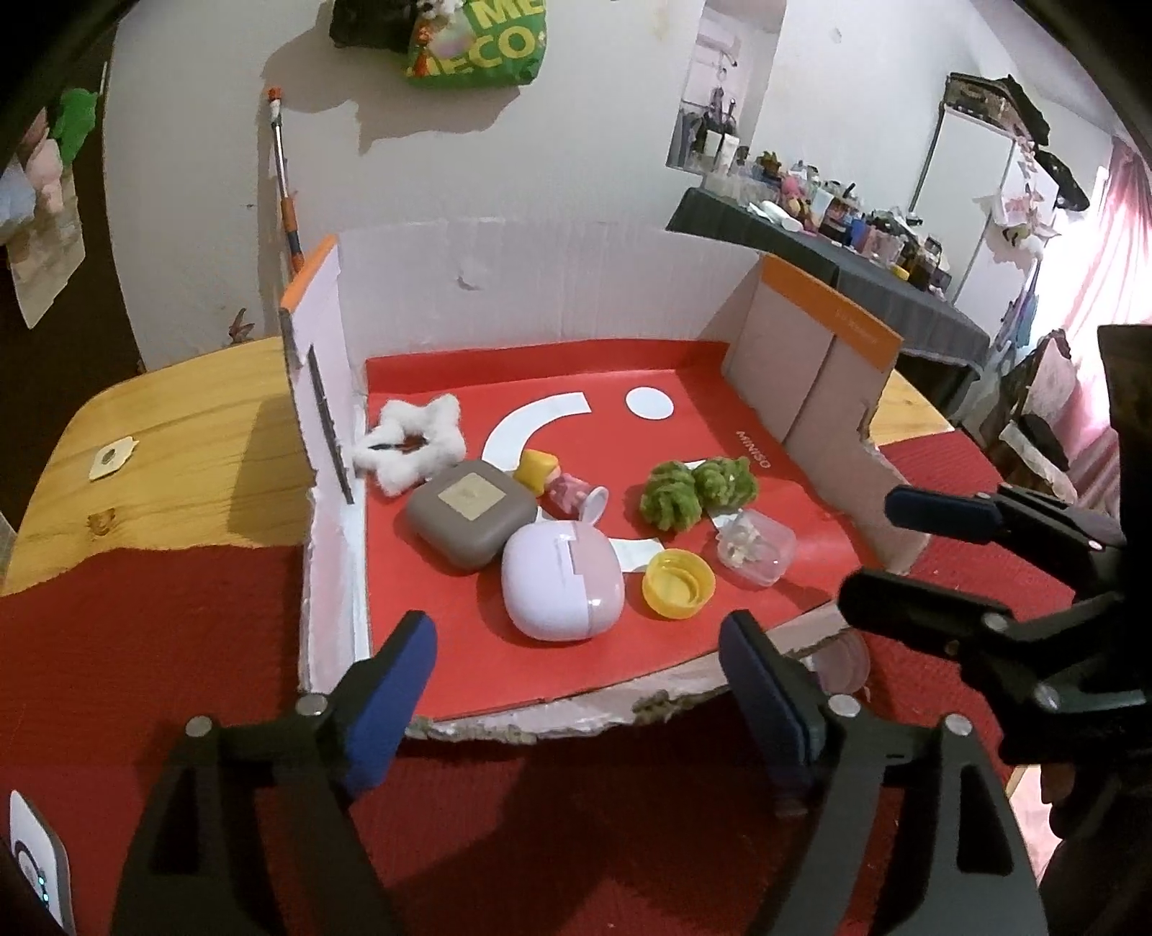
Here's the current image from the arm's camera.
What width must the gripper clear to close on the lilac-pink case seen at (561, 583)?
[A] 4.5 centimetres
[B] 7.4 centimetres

A

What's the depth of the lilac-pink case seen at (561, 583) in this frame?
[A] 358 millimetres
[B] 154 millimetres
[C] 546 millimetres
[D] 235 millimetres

B

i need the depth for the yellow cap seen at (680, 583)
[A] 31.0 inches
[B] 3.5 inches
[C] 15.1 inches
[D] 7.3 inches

D

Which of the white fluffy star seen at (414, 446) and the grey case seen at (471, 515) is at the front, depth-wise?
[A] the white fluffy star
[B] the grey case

B

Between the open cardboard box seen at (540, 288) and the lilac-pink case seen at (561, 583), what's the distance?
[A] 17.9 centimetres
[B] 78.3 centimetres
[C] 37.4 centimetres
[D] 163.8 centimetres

A

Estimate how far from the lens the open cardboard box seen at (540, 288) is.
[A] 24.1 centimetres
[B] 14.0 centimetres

A

